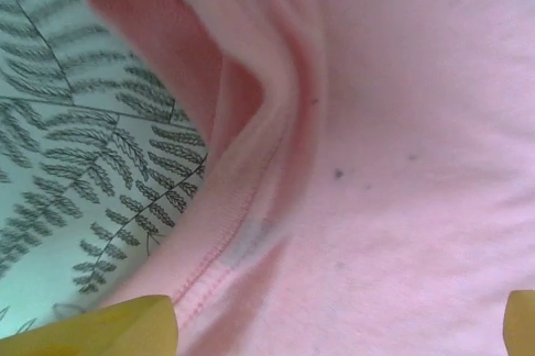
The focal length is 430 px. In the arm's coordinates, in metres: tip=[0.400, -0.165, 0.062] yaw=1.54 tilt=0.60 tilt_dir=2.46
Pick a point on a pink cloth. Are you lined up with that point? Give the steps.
Pink cloth: at (427, 82)
Spot straight below the gripper: (286, 268)
Offset right in the image ≈ 0.051 m
Offset up in the image ≈ 0.060 m
Image right, in the arm's axes = (cos(yaw), sin(yaw)) = (cos(1.54), sin(1.54)) = (0.031, 1.000)
Image up, in the arm's axes = (-sin(yaw), cos(yaw)) = (-1.000, 0.031)
Move = offset right × image right + offset up × image up = 0.051 × (0.031, 1.000) + 0.060 × (-1.000, 0.031) = (-0.058, 0.053) m
Goal = tip + move = (0.400, -0.165) + (-0.058, 0.053) = (0.342, -0.112) m
Length of the move = √((-0.058)² + 0.053²) = 0.079 m
Lined up (within 0.02 m)? 0.079 ≥ 0.02, so no
